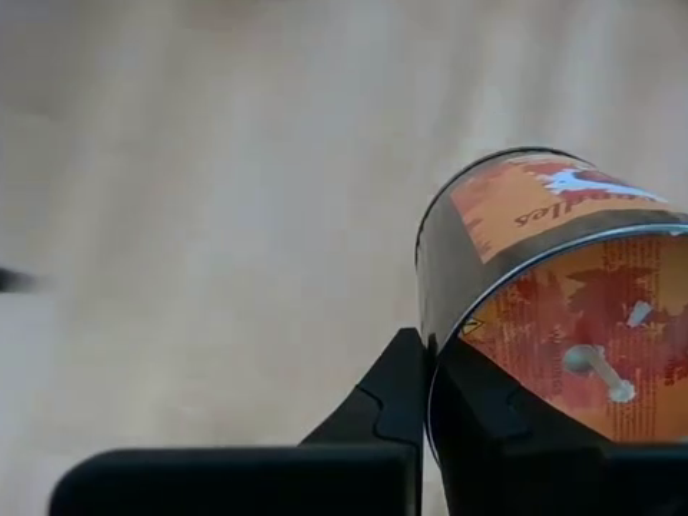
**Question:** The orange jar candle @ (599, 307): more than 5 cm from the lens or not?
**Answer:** yes

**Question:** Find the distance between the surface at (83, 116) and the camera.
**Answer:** 28.8 cm

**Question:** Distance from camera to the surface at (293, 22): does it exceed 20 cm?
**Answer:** yes

